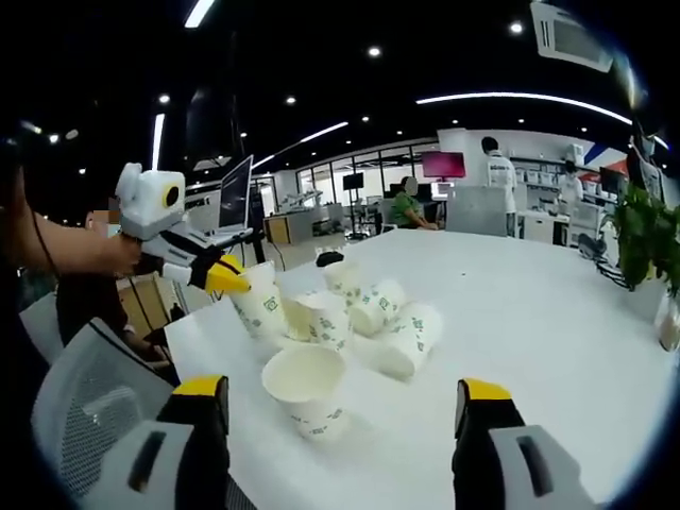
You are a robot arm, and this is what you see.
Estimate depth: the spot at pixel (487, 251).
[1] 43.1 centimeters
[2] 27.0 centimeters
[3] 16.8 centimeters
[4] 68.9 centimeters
4
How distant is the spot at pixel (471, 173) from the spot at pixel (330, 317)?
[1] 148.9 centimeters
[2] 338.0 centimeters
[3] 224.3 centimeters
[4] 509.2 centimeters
4
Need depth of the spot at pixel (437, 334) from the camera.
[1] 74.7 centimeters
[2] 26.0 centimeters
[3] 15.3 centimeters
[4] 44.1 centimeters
2
